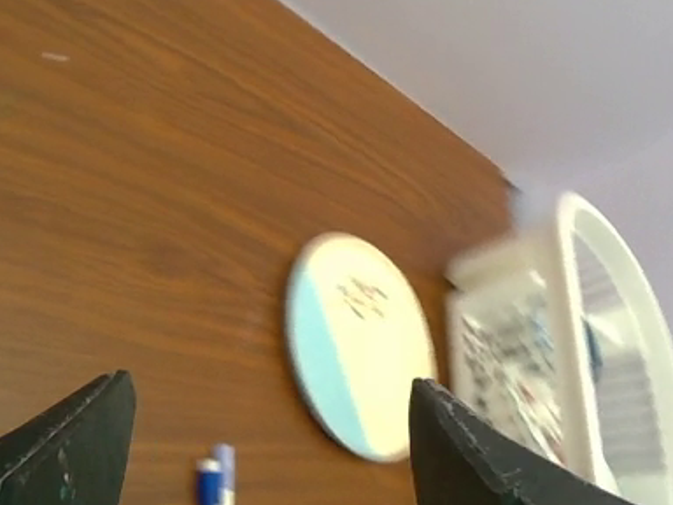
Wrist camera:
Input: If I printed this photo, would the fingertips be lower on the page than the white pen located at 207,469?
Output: no
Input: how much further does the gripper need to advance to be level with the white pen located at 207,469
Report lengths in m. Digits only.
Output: 0.131
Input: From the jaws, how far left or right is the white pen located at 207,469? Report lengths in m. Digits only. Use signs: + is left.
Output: 0.057
